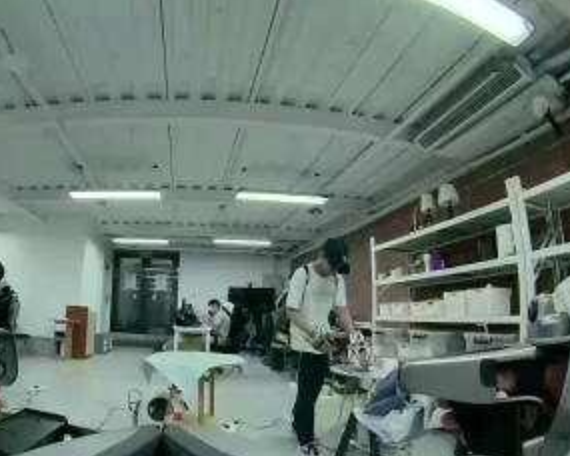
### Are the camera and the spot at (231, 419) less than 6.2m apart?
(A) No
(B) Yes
B

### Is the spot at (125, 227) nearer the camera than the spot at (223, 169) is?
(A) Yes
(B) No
B

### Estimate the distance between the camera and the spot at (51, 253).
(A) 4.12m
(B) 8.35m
A

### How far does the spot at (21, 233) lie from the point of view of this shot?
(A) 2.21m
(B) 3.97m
B

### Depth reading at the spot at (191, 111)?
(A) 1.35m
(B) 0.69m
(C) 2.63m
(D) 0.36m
C

